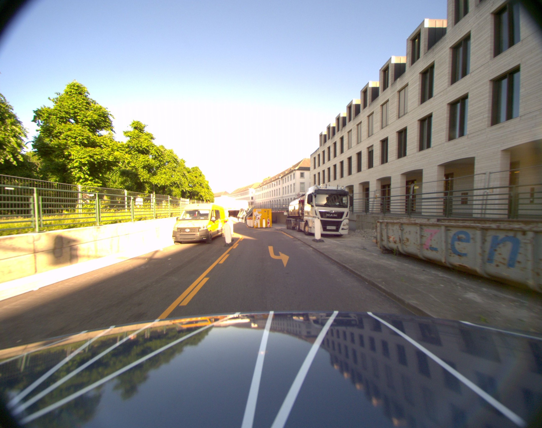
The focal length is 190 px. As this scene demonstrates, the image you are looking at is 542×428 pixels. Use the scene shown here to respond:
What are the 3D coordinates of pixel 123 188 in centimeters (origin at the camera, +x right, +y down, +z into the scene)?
(-2561, -483, 3286)

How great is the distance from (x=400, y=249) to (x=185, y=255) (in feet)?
27.5

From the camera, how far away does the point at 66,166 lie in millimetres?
13347

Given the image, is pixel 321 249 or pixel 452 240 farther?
pixel 321 249

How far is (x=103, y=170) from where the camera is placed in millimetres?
14530

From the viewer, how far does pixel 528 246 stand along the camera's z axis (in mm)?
3059

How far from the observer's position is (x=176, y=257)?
27.0 feet

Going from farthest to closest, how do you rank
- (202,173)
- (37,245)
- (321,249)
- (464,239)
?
(202,173)
(321,249)
(37,245)
(464,239)

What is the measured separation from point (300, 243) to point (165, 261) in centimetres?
671

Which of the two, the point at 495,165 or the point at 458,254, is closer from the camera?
the point at 458,254

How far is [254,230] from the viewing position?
22.2 m

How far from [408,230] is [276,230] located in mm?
15471

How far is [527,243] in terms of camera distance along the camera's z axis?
3089mm

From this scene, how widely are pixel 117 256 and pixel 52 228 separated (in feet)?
7.00

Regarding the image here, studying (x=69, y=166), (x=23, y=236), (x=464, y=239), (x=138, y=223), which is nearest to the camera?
(x=464, y=239)

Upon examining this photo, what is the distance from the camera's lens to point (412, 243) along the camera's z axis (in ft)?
18.2

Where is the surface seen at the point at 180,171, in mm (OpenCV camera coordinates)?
(-13405, -6568, 27925)

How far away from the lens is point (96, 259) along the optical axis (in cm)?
680

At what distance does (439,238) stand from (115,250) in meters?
10.9

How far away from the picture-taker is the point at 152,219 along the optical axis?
11512mm

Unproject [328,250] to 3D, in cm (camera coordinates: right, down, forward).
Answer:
(240, 146, 804)

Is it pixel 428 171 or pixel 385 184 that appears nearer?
pixel 428 171

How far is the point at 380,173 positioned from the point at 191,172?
104 feet
